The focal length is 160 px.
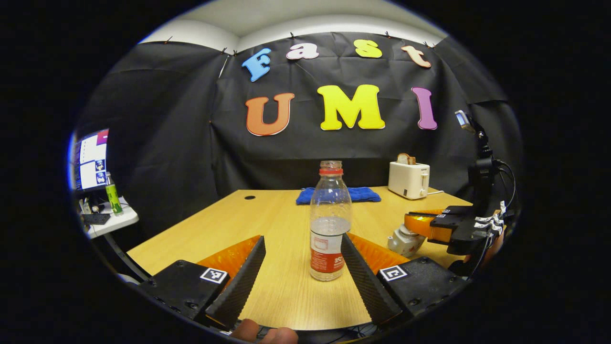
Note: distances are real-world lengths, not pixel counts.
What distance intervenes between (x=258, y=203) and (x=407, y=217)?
1.663 ft

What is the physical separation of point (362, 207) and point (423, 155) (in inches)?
21.37

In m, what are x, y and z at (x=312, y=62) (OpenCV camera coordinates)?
(0.042, -0.753, 0.658)

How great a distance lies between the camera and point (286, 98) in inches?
27.89

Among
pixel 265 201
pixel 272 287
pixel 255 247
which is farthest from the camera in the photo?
pixel 265 201

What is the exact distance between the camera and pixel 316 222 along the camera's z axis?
17.6 centimetres

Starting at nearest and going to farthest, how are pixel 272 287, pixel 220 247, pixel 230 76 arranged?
1. pixel 272 287
2. pixel 220 247
3. pixel 230 76

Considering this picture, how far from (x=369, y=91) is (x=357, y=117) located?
190 millimetres

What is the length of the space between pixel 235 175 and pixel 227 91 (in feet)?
2.037

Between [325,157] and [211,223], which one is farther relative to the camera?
[325,157]

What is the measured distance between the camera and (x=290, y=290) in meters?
0.173

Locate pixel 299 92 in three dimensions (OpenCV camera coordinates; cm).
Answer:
(-3.0, -49.8, 69.5)

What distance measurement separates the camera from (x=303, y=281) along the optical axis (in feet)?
0.639

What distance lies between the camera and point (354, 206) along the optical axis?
0.491 m

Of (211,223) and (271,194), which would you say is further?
(271,194)

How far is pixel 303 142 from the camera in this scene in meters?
0.708

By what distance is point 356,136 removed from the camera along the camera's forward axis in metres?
0.676

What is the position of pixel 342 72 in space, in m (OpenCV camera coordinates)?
(0.201, -0.638, 0.638)

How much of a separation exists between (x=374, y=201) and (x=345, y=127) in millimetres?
406

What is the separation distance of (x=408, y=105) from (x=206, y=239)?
106.2 centimetres

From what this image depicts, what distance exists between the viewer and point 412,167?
47.9 centimetres

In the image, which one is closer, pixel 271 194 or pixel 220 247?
pixel 220 247

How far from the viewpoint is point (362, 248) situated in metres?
0.109
